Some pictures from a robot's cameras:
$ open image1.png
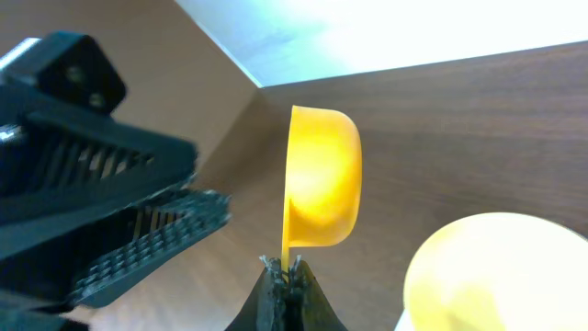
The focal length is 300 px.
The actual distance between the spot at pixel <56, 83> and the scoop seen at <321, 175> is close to 5.6 inches.
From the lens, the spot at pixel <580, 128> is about 11.7 inches away.
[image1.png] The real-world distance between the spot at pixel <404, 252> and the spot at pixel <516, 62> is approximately 11.7 inches.
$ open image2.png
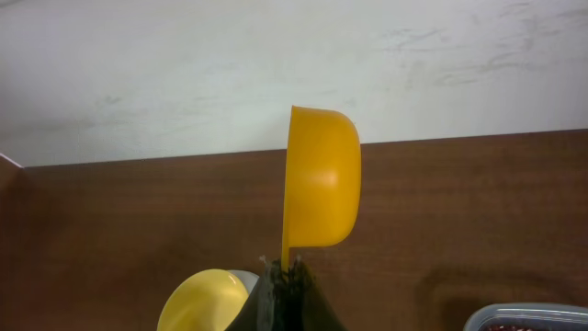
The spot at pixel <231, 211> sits 21.5 inches from the camera.
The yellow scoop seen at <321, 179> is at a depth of 4.0 inches.
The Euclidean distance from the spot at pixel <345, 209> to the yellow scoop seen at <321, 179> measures 0.6 inches.
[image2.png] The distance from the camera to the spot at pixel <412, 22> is 14.9 inches.
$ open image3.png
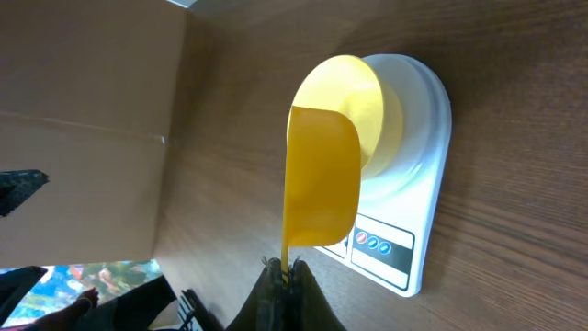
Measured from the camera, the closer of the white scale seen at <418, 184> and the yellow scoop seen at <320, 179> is the yellow scoop.
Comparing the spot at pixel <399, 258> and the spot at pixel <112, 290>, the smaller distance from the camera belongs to the spot at pixel <399, 258>.
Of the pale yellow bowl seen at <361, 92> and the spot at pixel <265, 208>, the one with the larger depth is the spot at pixel <265, 208>.
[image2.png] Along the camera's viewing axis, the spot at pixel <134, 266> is 20.8 inches out.
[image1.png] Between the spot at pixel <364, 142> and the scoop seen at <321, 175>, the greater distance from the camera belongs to the spot at pixel <364, 142>.
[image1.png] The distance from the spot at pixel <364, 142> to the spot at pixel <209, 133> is 21.8 inches.
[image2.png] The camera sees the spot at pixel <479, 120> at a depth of 18.6 inches.
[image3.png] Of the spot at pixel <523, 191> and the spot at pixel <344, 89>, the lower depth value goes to the spot at pixel <523, 191>.
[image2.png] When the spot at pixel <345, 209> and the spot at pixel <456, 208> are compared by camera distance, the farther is the spot at pixel <456, 208>.
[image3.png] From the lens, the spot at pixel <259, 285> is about 2.9 inches away.
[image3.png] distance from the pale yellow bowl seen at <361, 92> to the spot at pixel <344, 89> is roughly 0.7 inches
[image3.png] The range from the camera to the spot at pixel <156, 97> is 36.5 inches.
